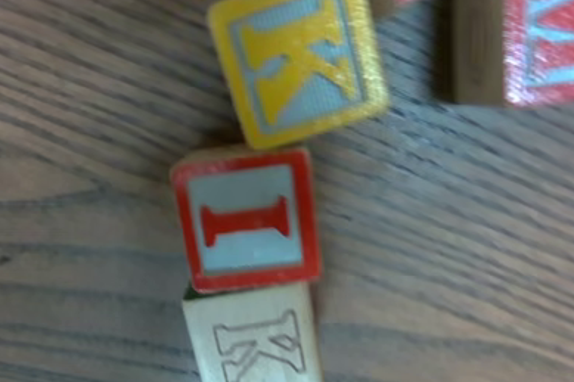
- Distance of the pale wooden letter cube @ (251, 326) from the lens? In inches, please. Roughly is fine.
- 4 inches, roughly.
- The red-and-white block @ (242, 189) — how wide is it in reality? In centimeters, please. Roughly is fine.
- Looks like 3 centimeters.
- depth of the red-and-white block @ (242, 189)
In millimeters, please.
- The red-and-white block @ (242, 189) sits about 102 millimeters away.
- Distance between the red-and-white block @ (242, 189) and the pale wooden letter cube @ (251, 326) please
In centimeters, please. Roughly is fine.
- That's roughly 3 centimeters.
